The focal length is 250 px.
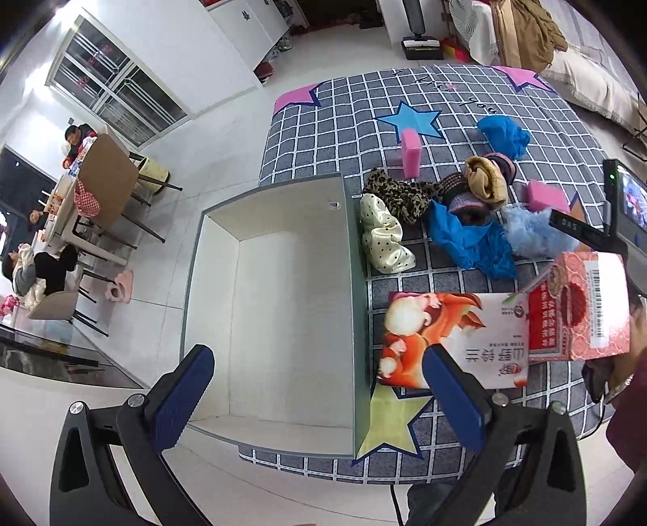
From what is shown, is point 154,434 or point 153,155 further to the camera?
point 153,155

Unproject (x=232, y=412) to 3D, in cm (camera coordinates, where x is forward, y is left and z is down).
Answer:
(30.5, 12.2, 19.5)

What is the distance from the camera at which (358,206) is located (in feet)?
1.02

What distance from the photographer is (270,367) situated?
12.14 inches

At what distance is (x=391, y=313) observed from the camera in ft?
0.74

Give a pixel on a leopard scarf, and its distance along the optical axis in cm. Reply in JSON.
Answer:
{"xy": [400, 194], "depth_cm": 28.8}

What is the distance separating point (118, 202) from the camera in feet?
3.58

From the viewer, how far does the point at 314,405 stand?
0.895 feet

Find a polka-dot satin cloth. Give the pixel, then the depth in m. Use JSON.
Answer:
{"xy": [384, 239], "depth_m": 0.243}

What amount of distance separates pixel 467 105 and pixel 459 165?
179 millimetres

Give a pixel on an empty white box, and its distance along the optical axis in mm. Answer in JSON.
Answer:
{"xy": [283, 308], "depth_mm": 329}

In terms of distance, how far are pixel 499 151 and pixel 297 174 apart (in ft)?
1.12

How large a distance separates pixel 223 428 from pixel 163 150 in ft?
9.30

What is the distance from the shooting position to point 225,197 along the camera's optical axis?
1312 mm

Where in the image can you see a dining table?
(101, 182)

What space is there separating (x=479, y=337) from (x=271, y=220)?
11.92 inches

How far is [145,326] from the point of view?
4.135 ft

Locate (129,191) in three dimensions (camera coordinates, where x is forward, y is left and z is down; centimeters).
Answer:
(116.5, 117.9, -53.5)

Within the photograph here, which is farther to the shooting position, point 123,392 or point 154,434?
point 123,392

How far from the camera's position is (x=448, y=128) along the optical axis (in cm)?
33.0

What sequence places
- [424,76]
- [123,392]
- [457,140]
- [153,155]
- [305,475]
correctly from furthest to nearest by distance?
[153,155] → [123,392] → [424,76] → [457,140] → [305,475]
